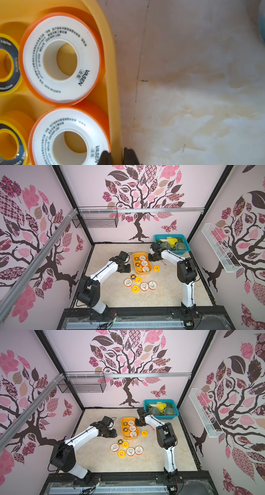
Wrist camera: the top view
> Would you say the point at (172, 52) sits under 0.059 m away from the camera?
Nope.
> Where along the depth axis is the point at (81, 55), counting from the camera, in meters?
0.128 m.
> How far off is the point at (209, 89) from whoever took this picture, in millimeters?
136 mm.
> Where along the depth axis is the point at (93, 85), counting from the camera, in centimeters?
13.1 cm.
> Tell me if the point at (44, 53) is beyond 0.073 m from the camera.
Yep.
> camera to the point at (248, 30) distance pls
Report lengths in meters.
0.125 m.
